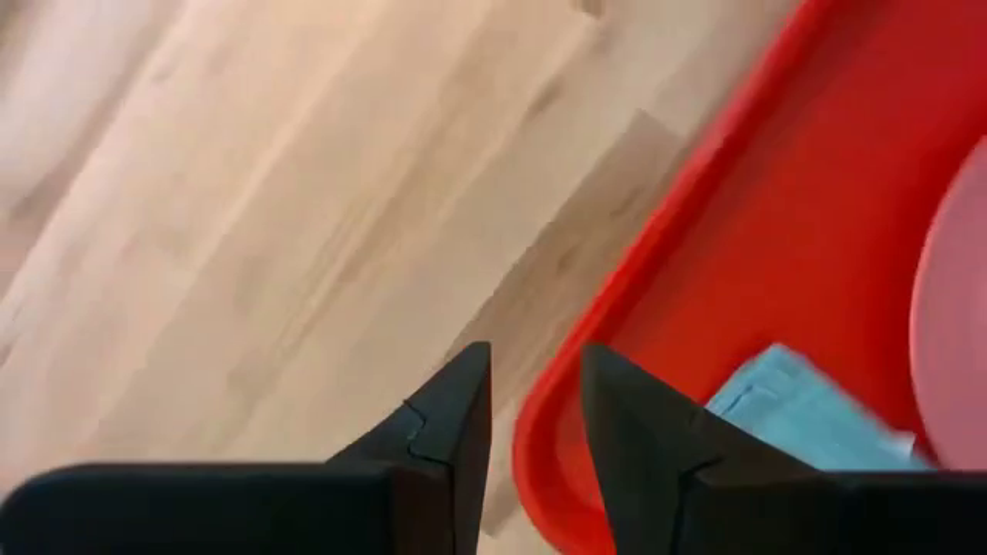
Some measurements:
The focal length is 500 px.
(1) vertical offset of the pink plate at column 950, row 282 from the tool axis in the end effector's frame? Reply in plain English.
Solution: Go 2 cm down.
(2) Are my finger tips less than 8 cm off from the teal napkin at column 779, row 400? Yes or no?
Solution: No
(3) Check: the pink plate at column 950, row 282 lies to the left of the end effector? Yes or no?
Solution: No
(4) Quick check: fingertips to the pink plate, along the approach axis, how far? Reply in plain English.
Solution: About 12 cm.
